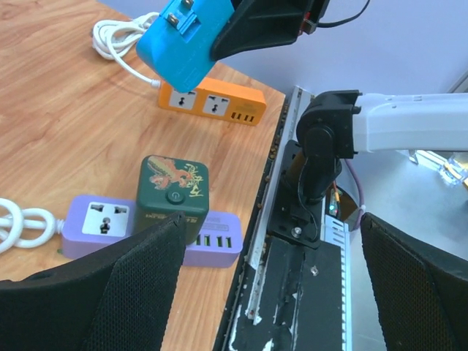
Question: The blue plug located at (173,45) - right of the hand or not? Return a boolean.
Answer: False

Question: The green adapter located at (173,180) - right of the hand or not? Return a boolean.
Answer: False

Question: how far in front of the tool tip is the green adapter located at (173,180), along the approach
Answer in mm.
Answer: 82 millimeters

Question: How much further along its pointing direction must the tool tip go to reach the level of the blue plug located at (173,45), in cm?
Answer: 9.2 centimeters

